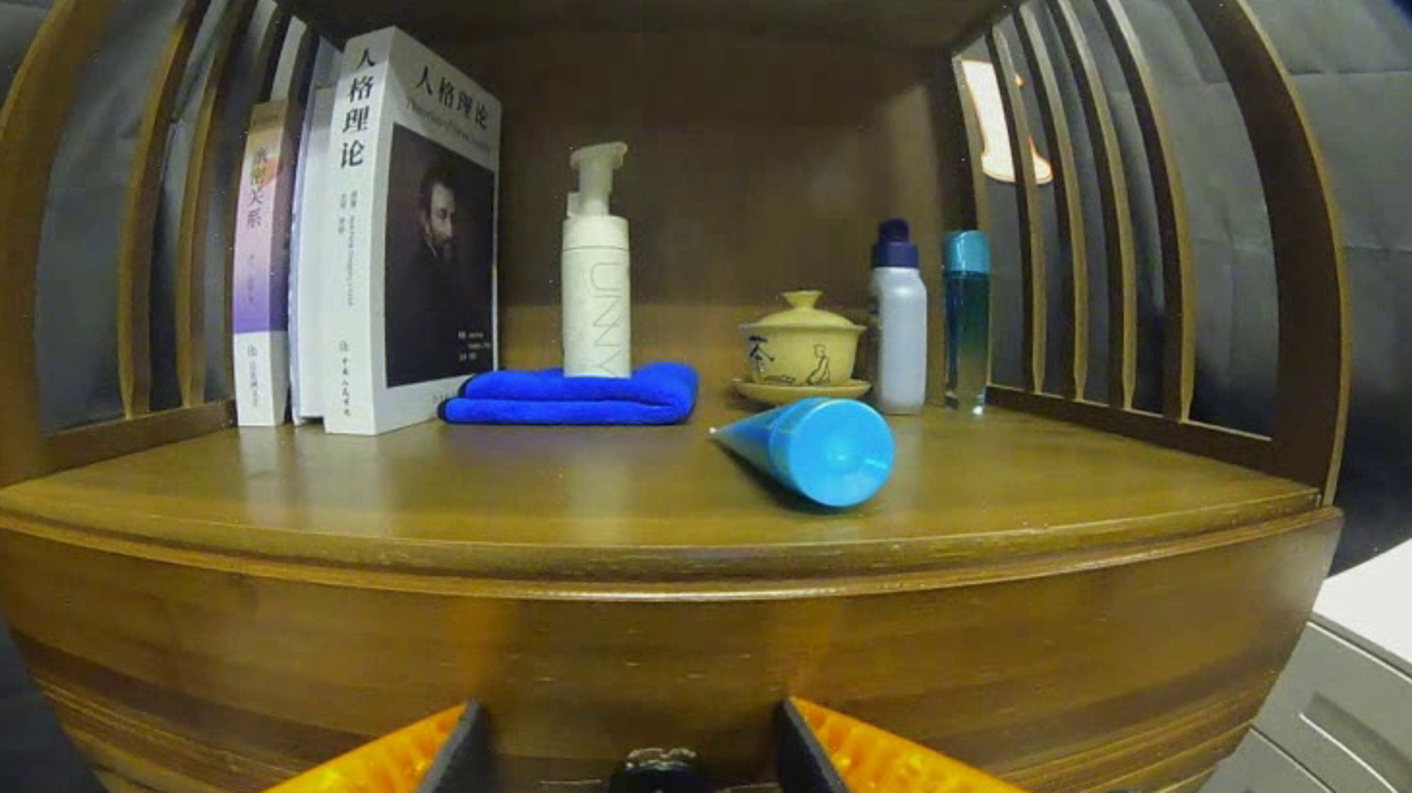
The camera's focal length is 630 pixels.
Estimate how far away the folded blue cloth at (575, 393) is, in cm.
35.5
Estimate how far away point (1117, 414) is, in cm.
28.1
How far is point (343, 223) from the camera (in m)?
0.289
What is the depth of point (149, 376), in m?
0.267
